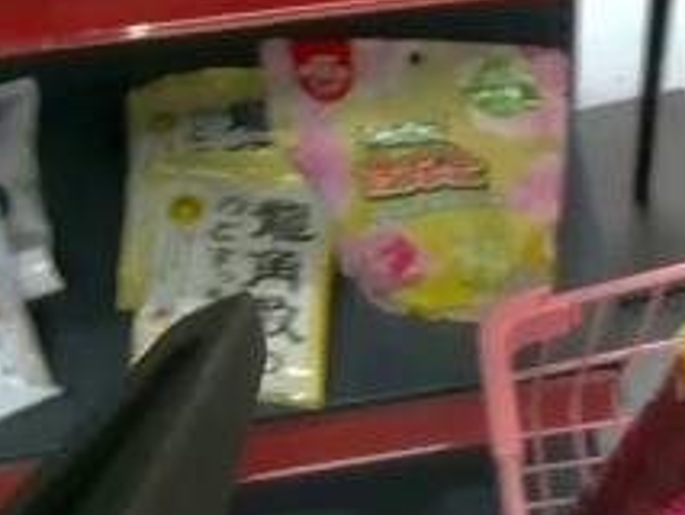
which is nearer, the point at (448, 49) or the point at (69, 262) point at (448, 49)
I need to know which of the point at (40, 239) and the point at (471, 513) is farther from the camera. point at (471, 513)
By how much does the camera's distance to the point at (384, 497) exceed its distance to the point at (17, 381) (centimetres)? Number only. 31.2
does the camera sit more than 100 centimetres from the point at (319, 127)
Reply YES or NO. NO
Estimate the distance that separates the point at (471, 513) and the point at (319, 127). (in centimetres) Number only. 53.2
what's the real distance the point at (69, 262) to the point at (384, 497)
(in centimetres) Number only. 41.6
